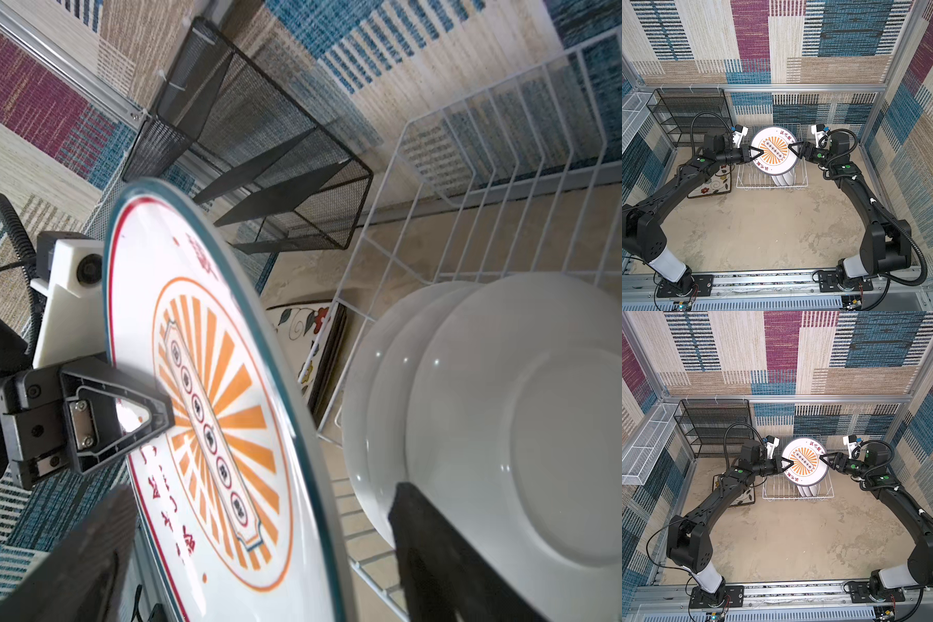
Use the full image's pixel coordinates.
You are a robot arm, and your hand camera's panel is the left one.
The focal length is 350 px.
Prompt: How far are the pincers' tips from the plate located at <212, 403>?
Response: 5.5 cm

